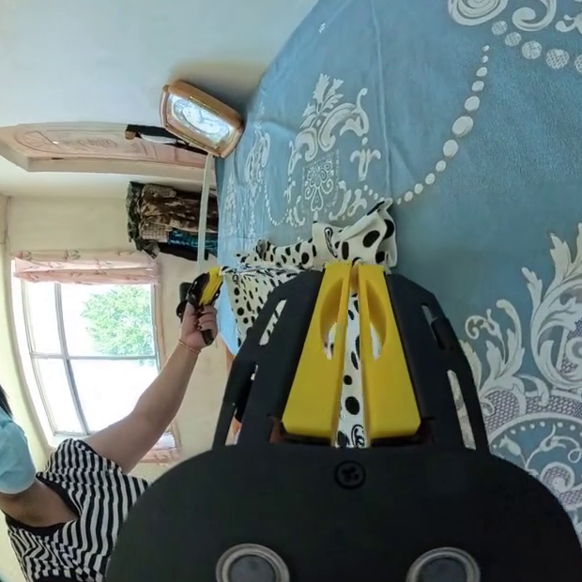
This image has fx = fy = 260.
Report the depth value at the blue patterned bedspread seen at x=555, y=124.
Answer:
Roughly 86 mm.
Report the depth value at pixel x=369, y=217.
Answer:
Roughly 229 mm.
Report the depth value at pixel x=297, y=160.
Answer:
Roughly 455 mm.
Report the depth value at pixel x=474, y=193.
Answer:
Roughly 153 mm.
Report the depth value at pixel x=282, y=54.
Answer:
Roughly 562 mm.
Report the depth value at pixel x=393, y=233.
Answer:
Roughly 218 mm.
